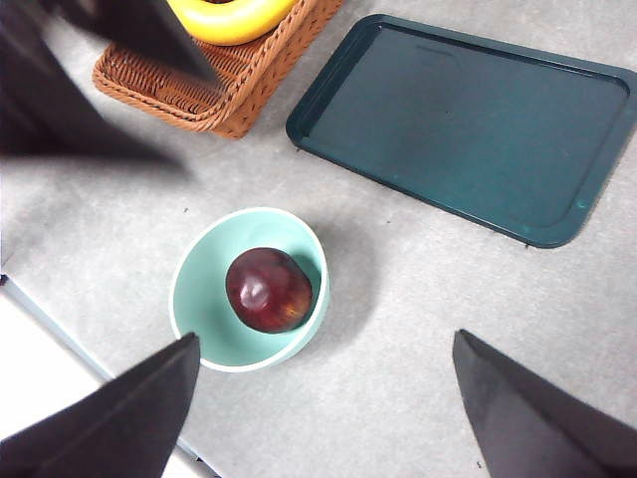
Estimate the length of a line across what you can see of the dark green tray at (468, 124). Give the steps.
Physical size ~ 26.9 cm
Edge pixels: (332, 56), (612, 171)
Size in the image = sqrt((612 - 332)**2 + (171 - 56)**2) = 303 px
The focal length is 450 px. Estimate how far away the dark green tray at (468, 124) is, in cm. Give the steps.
Distance = focal length * physical size / size in the image = 450 * 26.9 / 303 = 40.0 cm
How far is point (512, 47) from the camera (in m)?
0.390
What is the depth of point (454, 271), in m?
0.330
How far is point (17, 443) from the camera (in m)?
0.072
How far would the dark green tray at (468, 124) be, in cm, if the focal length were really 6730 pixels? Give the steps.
Distance = focal length * physical size / size in the image = 6730 * 26.9 / 303 = 597.5 cm
